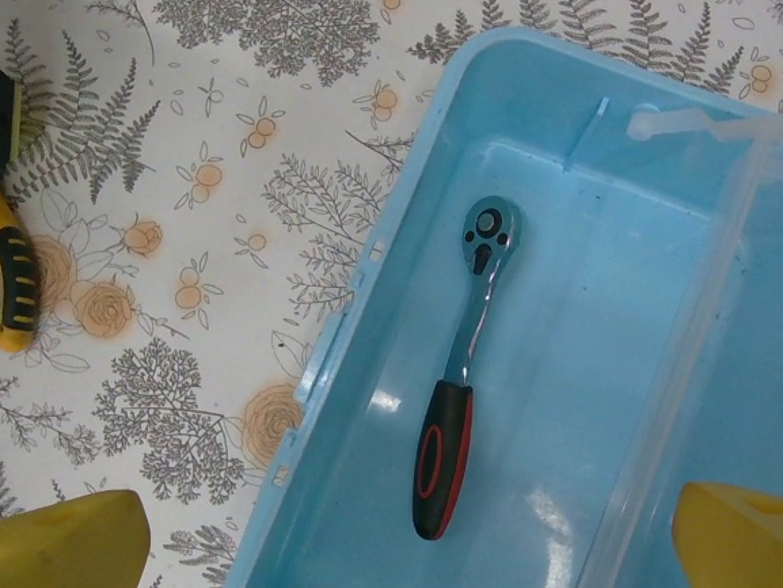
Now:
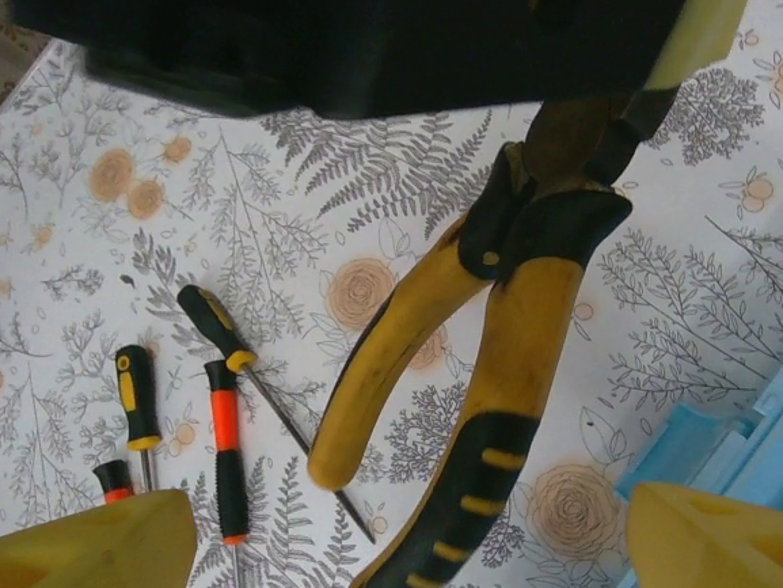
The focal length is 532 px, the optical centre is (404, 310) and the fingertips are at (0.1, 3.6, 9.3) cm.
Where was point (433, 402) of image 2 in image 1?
[133, 365]
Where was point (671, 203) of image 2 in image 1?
[315, 124]
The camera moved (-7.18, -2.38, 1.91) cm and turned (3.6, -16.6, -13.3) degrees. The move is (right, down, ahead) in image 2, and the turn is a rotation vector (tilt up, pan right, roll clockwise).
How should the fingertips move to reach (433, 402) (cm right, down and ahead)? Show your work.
In image 1: (133, 365)
Lens distortion: small
Without the rotation = (133, 365) rotated by (-3.6, 16.6, 13.3) degrees = (296, 351)
Disparity in x = 296 − 433 = -137 px
Pixels from centre = 296 − 404 = -108 px
Depth = (focal length × move right − pixels from centre × move ahead) / disparity = (532 × (-7.18) − (-108) × 1.91) / (-137) = (-3819.76 − (-206.28)) / (-137) = -3613.48 / (-137) = 26.4 cm
Right of the camera = (x − centre x) × depth / focal length = (433 − 404) × 26.4 / 532 = 1.4 cm
Down from the camera = (y − centre y) × depth / focal length = (402 − 310) × 26.4 / 532 = 4.6 cm
Offset = (right, down, depth) − fingertips = (1.4, 4.6, 26.4) − (0.1, 3.6, 9.3) = (1.3, 1.0, 17.1) cm
Between the fingers? no
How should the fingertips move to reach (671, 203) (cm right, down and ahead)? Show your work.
In image 1: (315, 124)
Lens distortion: small
Without the rotation = (315, 124) rotated by (-3.6, 16.6, 13.3) degrees = (510, 162)
Disparity in x = 510 − 671 = -161 px
Pixels from centre = 510 − 404 = 106 px
Depth = (focal length × move right − pixels from centre × move ahead) / disparity = (532 × (-7.18) − 106 × 1.91) / (-161) = (-3819.76 − 202.46) / (-161) = -4022.22 / (-161) = 25.0 cm
Right of the camera ≈ 12.7 cm
Down from the camera ≈ -5.1 cm
Offset = (right, down, depth) − fingertips = (12.7, -5.1, 25.0) − (0.1, 3.6, 9.3) = (12.6, -8.7, 15.7) cm
Between the fingers? no
